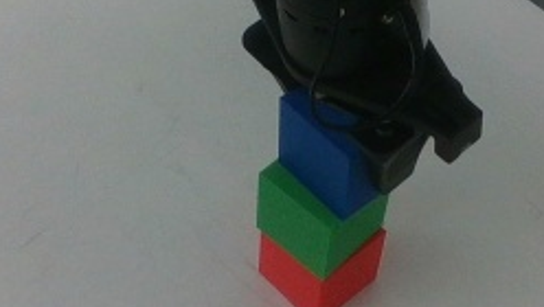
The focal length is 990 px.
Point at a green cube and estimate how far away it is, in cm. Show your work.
Position in the image: (323, 237)
Opposite edges: (257, 207), (365, 241)
Apparent size = √((365 - 257)² + (241 - 207)²) = 113 px
True size ≈ 6.0 cm
Distance = focal length · true size / apparent size = 990 · 6.0 / 113 = 52.6 cm
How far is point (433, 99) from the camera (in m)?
0.382
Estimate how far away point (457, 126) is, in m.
0.377
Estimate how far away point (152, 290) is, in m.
0.562
